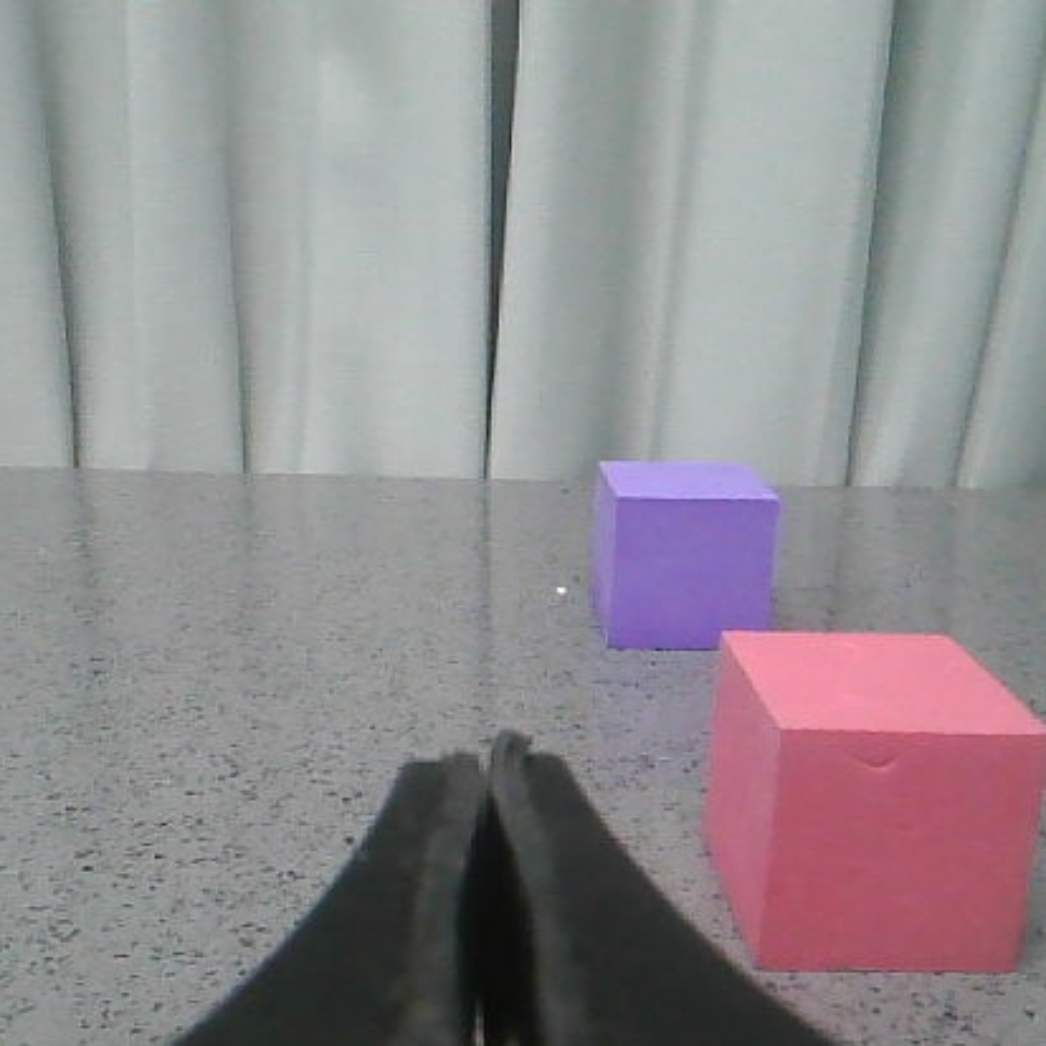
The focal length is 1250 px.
Prompt: What depth does the camera see the pink-red cube near (x=875, y=761) at? I need it in meters. No need to be exact. Answer in JSON.
Response: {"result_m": 0.27}

Prompt: Quick check: width of the pink-red cube near (x=875, y=761)? I need it in meters. No need to be exact. Answer in JSON.
Response: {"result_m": 0.08}

Prompt: Would you mind estimating how wide the purple cube near (x=685, y=543) is? I need it in meters. No need to be exact. Answer in JSON.
Response: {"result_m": 0.07}

Prompt: Not the pixel distance, the real one: how far is the pink-red cube near (x=875, y=761) from the purple cube near (x=685, y=543)? I need it in meters. No need to be exact. Answer in JSON.
Response: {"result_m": 0.20}

